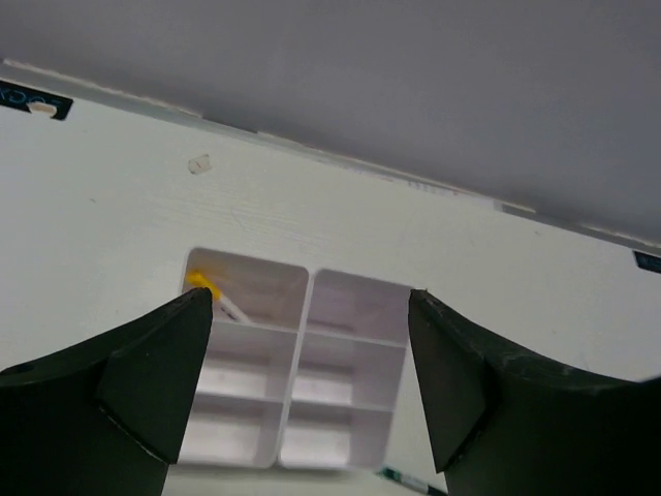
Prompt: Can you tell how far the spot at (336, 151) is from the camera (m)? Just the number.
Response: 0.580

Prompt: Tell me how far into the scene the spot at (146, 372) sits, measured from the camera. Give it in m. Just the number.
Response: 0.096

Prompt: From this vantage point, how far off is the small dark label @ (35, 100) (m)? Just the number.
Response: 0.454

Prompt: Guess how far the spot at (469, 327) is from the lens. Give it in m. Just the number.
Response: 0.104

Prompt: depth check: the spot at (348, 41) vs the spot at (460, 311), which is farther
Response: spot at (460, 311)

